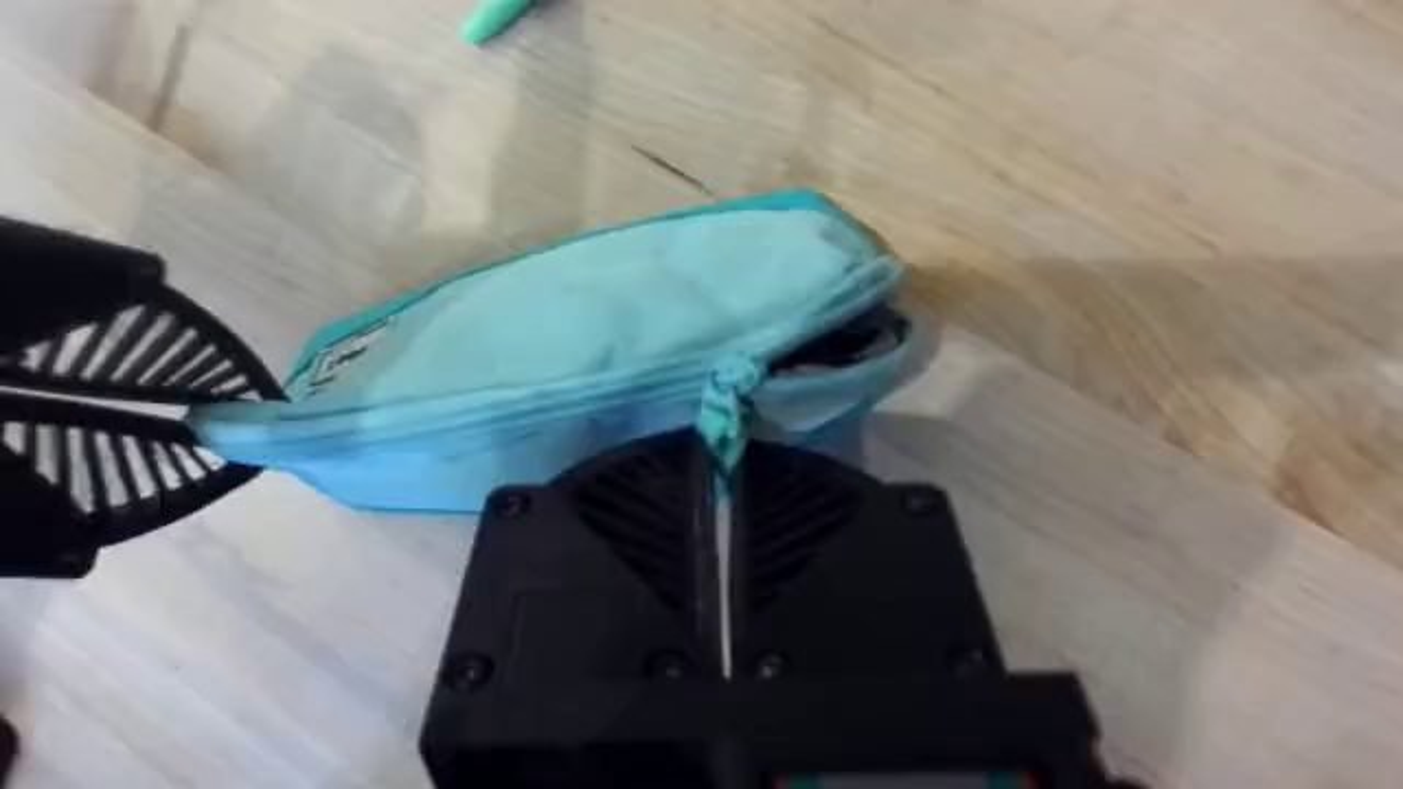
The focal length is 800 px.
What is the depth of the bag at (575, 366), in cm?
22.3
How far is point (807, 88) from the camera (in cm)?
27.0
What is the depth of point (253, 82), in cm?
32.3
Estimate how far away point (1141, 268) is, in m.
0.248
